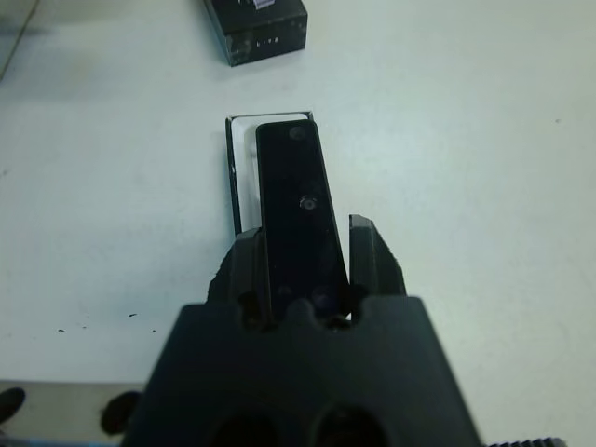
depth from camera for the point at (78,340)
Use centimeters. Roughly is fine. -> 14 cm
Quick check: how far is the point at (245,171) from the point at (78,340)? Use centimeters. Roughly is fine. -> 12 cm
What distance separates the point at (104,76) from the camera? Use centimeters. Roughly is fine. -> 17 cm
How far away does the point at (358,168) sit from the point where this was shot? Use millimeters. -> 179 mm
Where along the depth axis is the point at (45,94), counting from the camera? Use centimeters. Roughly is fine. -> 17 cm
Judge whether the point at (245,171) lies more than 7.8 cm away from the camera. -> yes
